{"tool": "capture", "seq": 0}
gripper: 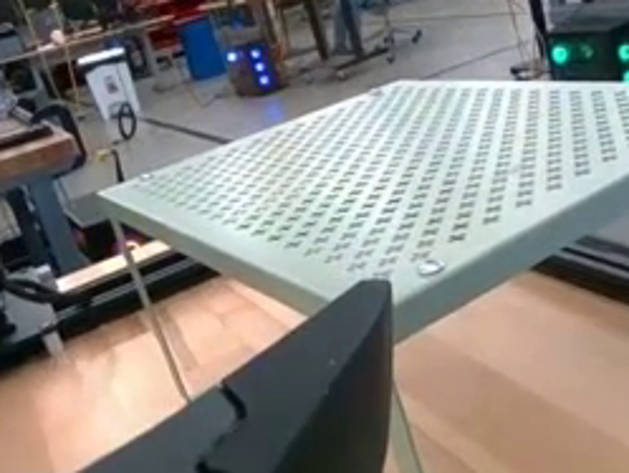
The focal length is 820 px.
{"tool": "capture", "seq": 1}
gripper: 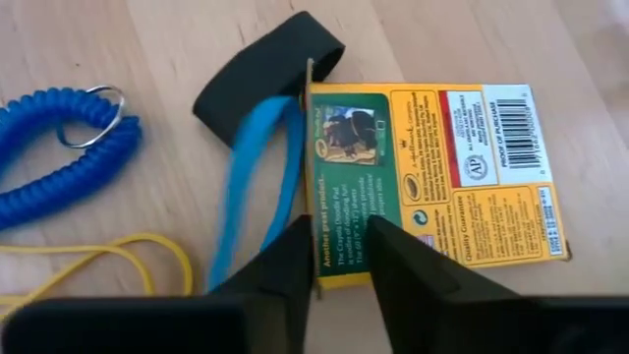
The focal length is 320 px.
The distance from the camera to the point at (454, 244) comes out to 10.9 cm.
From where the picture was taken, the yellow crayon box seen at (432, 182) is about 11.0 cm away.
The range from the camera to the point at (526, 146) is 12.0 cm.
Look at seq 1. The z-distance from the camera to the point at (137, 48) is 11.4 cm.
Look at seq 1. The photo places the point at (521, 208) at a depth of 11.5 cm.
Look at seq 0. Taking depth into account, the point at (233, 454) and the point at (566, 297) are 50.7 cm apart.
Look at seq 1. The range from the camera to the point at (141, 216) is 10.6 cm.
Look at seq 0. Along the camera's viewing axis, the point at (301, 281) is 28.6 cm out.
